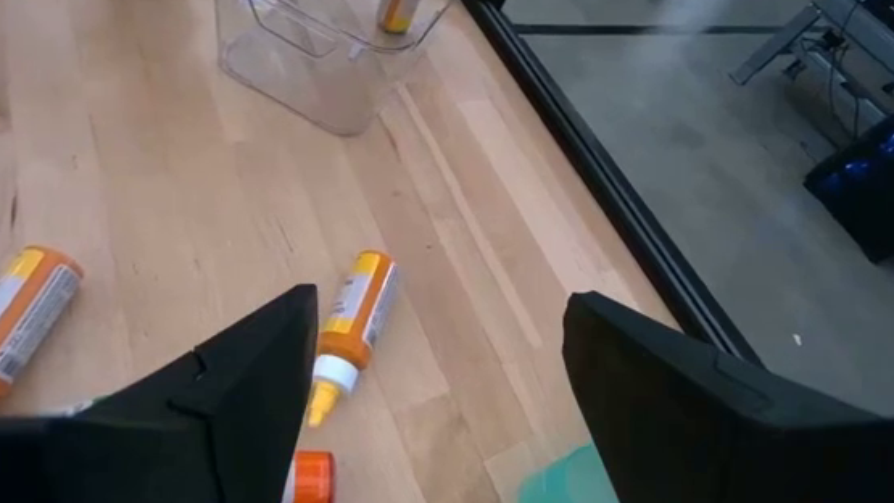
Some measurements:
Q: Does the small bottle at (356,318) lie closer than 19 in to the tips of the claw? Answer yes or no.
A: yes
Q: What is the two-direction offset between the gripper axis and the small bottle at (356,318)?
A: left: 1.4 in / down: 4.8 in
